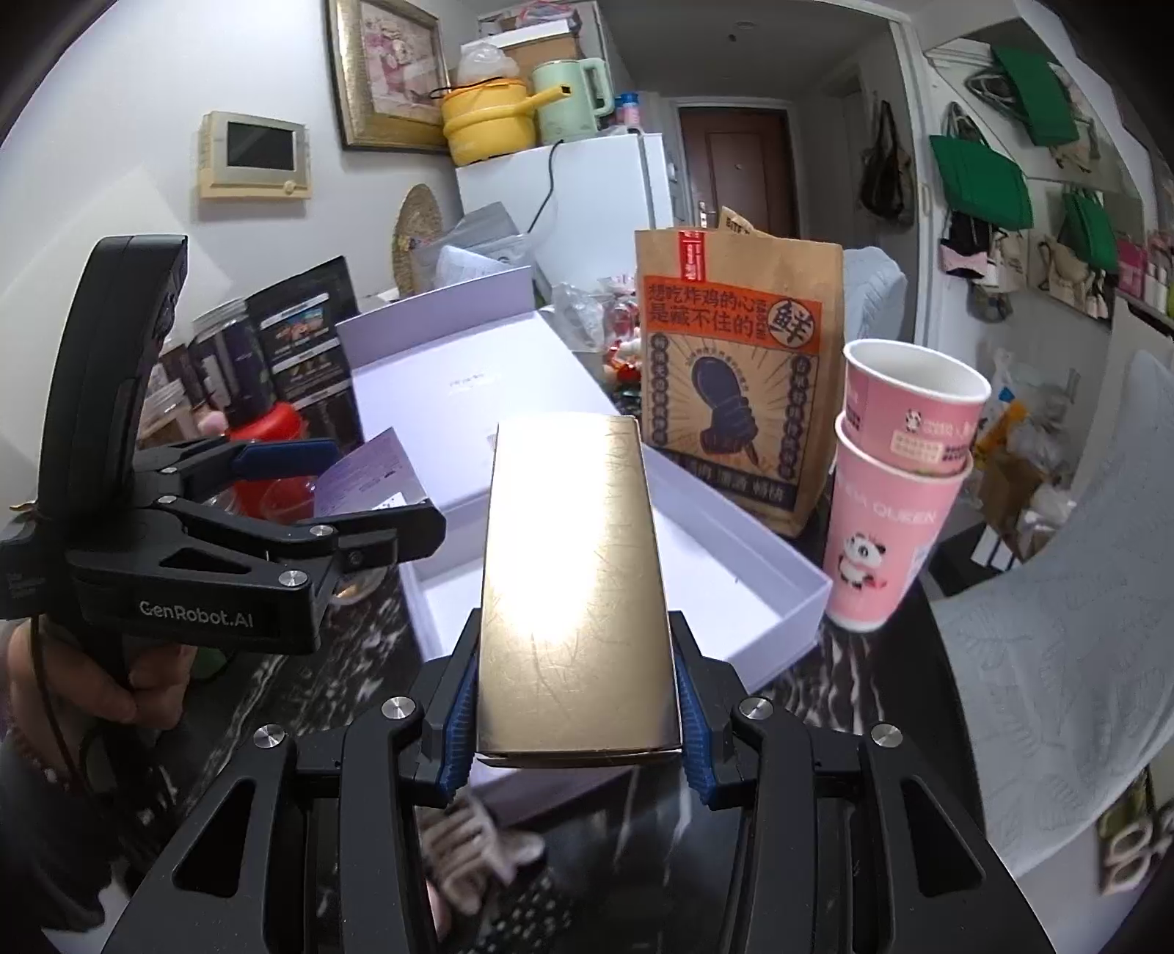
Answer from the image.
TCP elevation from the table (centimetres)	14.1
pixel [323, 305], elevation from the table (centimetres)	22.9
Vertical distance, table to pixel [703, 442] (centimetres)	6.8
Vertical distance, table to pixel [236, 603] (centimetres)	19.3
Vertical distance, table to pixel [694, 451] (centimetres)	5.8
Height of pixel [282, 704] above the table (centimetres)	0.0
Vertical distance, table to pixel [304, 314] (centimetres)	22.7
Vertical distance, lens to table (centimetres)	24.4
